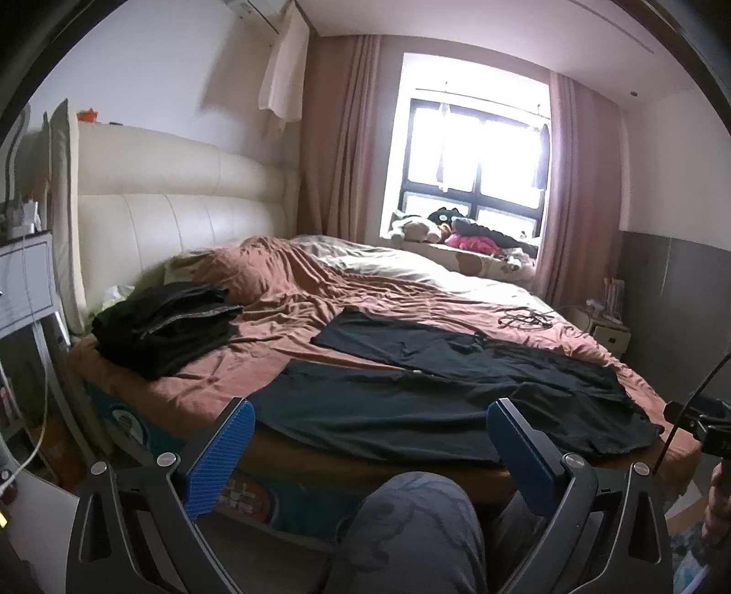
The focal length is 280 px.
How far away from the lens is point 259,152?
4.674ft

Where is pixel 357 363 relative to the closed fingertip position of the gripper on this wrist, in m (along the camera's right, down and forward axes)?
(-0.019, 0.070, 0.488)

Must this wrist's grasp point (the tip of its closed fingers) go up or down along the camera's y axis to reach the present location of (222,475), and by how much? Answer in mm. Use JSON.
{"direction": "down", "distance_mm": 21}

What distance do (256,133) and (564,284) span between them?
228.5 cm

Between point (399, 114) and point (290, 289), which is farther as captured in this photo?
point (399, 114)

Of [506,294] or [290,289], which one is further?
[506,294]

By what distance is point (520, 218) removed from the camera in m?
2.448

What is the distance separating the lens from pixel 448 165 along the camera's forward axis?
7.925 ft

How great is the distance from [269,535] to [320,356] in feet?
1.346

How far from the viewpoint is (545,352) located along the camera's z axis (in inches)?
29.50

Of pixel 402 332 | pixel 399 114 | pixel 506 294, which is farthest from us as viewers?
pixel 399 114

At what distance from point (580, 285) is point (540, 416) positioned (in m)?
1.767

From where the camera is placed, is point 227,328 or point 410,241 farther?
point 410,241

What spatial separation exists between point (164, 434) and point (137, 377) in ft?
0.397

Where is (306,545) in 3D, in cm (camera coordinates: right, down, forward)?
(-11.1, 42.9, 38.7)

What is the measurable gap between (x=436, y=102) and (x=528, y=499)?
118.98 inches

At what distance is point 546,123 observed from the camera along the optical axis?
168.5 centimetres

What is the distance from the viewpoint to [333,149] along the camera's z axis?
1709 mm

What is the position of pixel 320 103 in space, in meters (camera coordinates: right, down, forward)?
(-0.330, -1.518, 1.573)

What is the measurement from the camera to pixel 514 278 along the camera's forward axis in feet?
6.031

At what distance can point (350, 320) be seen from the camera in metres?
0.851

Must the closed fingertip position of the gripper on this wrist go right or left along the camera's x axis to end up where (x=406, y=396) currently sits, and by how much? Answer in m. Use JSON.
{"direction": "right", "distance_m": 0.076}

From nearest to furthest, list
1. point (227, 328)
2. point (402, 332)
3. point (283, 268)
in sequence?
point (227, 328), point (402, 332), point (283, 268)

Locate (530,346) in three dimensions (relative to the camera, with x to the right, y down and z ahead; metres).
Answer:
(0.523, 0.098, 0.785)

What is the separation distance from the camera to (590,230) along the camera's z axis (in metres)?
1.497

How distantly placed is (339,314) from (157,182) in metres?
0.875

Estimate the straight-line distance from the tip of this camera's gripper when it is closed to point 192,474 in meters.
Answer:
0.087
